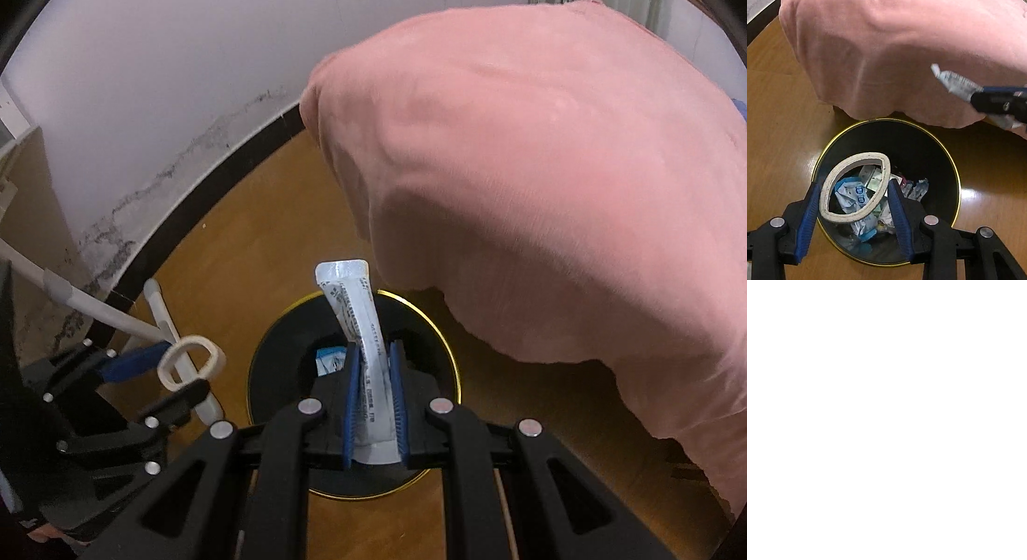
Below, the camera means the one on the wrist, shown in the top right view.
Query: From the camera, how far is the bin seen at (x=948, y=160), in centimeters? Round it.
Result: About 33 centimeters.
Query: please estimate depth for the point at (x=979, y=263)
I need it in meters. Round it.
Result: About 0.06 meters.
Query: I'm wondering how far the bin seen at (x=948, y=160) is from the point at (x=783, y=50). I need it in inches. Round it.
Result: About 31 inches.
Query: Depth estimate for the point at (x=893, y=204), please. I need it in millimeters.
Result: About 105 millimeters.
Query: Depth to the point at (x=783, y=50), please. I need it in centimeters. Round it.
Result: About 70 centimeters.
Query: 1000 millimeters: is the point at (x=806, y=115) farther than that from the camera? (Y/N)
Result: N.
